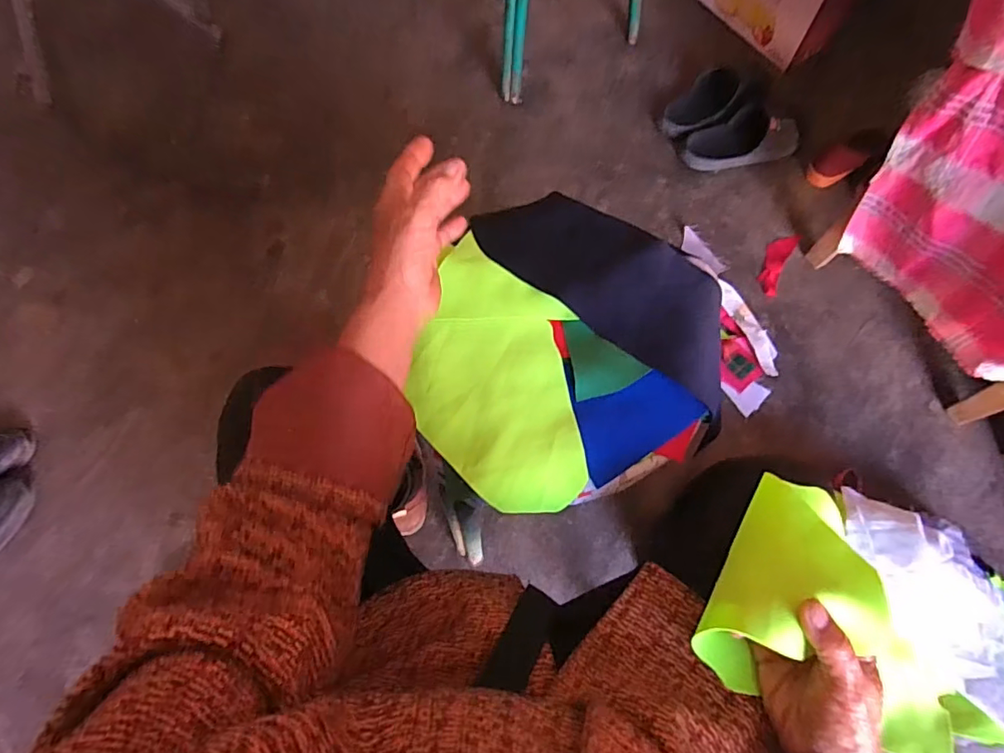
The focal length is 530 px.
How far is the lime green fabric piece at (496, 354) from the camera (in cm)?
47.1
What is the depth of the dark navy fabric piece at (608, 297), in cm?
50.6
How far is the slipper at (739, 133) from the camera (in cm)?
103.9
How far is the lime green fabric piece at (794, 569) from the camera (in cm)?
36.3
